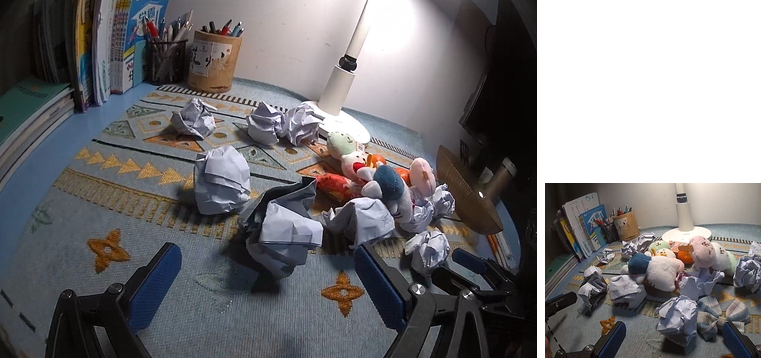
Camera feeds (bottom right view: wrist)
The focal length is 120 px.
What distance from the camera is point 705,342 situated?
0.116m

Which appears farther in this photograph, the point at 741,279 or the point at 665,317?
the point at 741,279

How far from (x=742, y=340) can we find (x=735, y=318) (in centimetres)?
6.9

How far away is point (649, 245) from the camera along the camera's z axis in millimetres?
317

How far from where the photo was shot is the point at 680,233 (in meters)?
0.376

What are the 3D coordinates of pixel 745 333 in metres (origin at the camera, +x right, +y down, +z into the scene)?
(0.117, 0.078, 0.103)

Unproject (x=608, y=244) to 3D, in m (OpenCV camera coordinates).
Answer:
(-0.225, -0.135, 0.566)

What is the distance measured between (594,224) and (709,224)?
517 millimetres

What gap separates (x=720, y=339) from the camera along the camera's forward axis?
4.37 inches

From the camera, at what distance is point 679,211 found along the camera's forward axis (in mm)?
345

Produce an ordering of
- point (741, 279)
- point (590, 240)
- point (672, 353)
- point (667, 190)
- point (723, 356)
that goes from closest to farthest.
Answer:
point (723, 356), point (672, 353), point (741, 279), point (667, 190), point (590, 240)

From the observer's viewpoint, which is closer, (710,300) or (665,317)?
(665,317)

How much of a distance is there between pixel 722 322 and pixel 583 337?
23.4 centimetres

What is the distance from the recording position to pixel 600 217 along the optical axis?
53.7cm

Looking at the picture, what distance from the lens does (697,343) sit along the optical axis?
0.118 m

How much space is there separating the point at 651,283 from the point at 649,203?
1.361 feet

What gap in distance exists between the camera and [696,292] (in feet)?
0.480

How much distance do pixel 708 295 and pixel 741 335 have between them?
0.096 m

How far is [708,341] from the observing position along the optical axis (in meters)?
0.116

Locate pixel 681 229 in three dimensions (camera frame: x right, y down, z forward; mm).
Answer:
(92, -143, 381)

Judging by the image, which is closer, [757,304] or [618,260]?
[757,304]

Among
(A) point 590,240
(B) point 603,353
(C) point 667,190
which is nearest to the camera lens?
(B) point 603,353

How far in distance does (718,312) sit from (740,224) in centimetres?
37.7
